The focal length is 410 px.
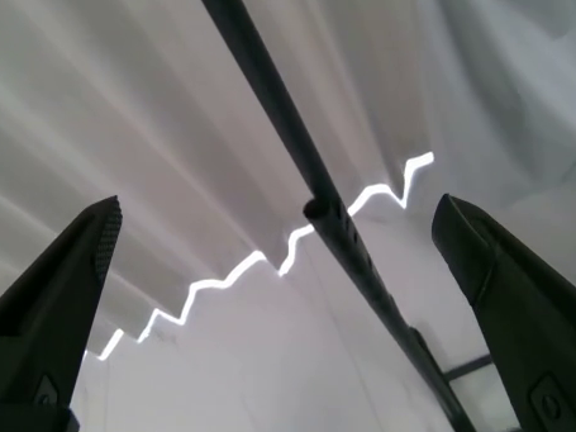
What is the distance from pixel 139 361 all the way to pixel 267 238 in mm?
582

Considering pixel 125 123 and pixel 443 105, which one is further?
pixel 443 105

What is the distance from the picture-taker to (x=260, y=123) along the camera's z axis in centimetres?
101.1

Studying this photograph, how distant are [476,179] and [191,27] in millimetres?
851

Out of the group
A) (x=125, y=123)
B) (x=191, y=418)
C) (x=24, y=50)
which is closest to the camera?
(x=24, y=50)

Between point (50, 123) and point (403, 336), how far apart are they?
0.808m

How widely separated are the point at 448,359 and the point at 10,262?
1105 mm

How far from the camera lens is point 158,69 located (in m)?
0.841

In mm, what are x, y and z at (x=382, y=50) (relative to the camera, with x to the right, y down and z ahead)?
(218, -386, 976)

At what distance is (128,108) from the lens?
2.859 ft

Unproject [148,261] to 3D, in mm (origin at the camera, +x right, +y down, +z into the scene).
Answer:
(-412, 136, 1166)

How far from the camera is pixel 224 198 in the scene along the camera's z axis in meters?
1.117

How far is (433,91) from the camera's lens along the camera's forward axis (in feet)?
3.528

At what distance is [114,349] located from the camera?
4.426 ft

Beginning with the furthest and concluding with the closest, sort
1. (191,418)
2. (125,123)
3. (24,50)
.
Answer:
(191,418)
(125,123)
(24,50)

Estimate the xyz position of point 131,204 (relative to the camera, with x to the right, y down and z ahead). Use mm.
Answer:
(-411, -29, 1028)

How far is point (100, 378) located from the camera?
1296 millimetres

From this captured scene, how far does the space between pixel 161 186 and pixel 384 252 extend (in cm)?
63.9

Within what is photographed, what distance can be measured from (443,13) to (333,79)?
0.888 ft

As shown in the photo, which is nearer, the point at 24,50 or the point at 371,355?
the point at 24,50

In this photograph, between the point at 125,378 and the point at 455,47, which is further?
the point at 125,378

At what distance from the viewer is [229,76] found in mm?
905

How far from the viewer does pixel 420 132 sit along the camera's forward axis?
1.175 m
